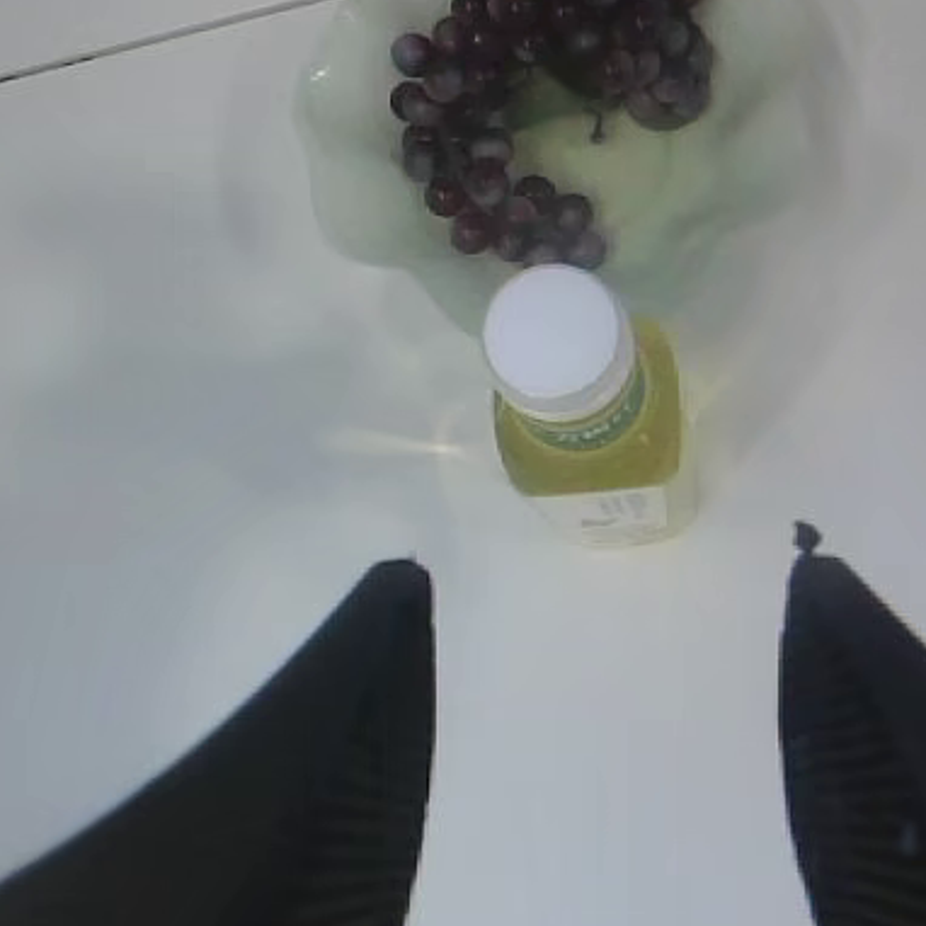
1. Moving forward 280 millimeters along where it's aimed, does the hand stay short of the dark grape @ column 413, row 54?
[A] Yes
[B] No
A
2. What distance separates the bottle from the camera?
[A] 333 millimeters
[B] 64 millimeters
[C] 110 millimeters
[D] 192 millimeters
A
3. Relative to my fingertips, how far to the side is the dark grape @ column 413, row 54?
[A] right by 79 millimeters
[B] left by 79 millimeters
B
